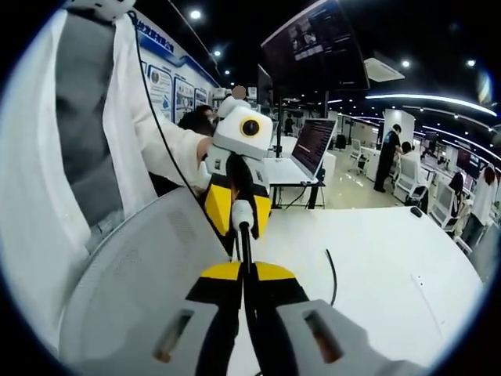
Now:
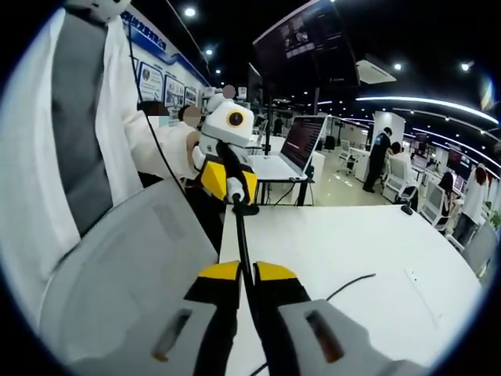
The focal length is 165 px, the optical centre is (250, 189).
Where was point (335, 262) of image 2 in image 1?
[344, 266]
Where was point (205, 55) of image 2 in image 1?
[213, 56]
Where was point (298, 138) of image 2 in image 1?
[309, 141]
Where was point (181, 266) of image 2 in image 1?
[195, 271]
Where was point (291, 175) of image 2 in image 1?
[302, 179]
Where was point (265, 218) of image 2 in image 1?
[277, 222]
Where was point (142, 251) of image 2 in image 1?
[158, 257]
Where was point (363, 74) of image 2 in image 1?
[372, 72]
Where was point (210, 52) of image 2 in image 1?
[219, 53]
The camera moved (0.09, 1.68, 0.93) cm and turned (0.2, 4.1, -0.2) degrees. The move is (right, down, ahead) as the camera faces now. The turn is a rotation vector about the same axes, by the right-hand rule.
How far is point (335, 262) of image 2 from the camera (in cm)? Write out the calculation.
In image 1: (344, 266)
Lens distortion: too large to triangulate
Depth by eye ≈ 39.1 cm
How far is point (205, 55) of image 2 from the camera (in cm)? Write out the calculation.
In image 1: (213, 56)
Lens distortion: too large to triangulate
Depth by eye ≈ 275.3 cm
